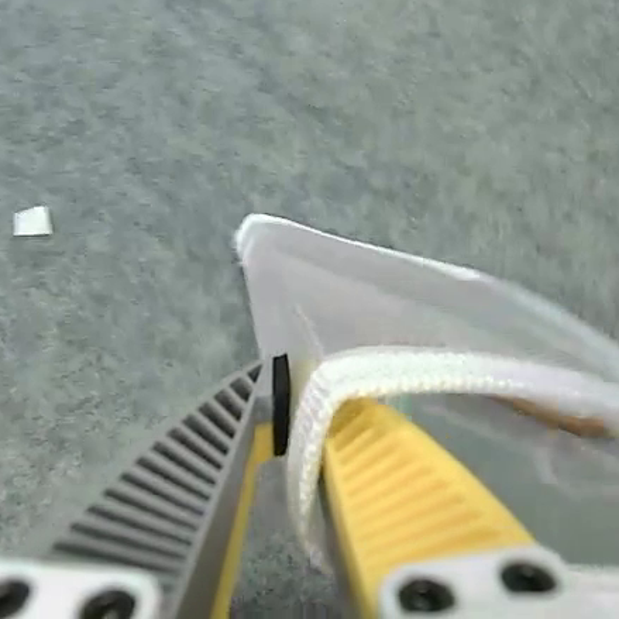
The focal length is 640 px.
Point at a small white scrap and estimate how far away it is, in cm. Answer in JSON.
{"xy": [33, 222], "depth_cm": 29.4}
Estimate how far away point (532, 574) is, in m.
0.076
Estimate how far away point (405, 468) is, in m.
0.101
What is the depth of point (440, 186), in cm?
33.5
